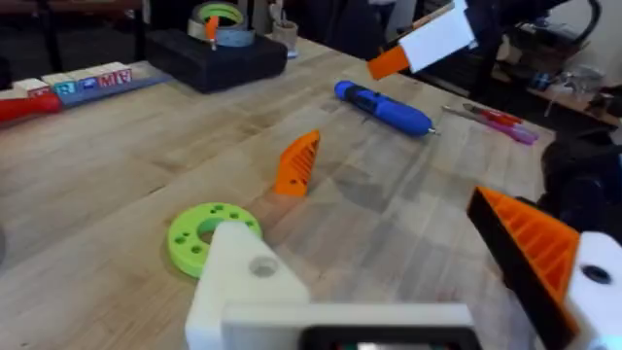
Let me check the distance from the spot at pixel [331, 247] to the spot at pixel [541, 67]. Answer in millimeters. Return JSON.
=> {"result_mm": 1940}
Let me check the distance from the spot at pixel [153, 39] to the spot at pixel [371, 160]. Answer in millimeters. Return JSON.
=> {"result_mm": 460}
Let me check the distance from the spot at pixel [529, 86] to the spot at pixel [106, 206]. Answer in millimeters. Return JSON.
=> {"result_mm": 2027}
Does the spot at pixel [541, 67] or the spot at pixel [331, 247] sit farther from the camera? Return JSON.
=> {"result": "spot at pixel [541, 67]"}
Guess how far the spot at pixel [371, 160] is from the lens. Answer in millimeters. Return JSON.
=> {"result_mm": 554}
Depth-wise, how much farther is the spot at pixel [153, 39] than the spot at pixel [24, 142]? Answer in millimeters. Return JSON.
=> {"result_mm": 224}
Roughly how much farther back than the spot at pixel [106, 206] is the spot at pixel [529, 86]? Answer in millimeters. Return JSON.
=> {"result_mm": 1436}
